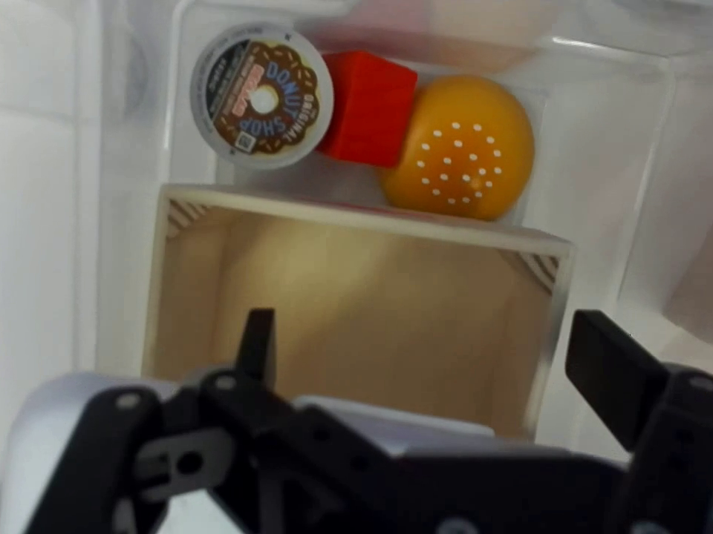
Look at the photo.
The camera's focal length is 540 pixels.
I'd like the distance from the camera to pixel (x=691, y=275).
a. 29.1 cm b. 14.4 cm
a. 29.1 cm
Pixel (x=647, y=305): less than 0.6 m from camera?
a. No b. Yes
b. Yes
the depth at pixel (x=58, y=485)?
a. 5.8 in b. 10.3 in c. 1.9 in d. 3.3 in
d. 3.3 in
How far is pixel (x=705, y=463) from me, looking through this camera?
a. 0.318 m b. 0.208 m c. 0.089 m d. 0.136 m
c. 0.089 m
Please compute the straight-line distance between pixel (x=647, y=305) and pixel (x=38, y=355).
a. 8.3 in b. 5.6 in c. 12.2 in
c. 12.2 in
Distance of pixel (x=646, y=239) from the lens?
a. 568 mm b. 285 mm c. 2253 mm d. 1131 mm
b. 285 mm
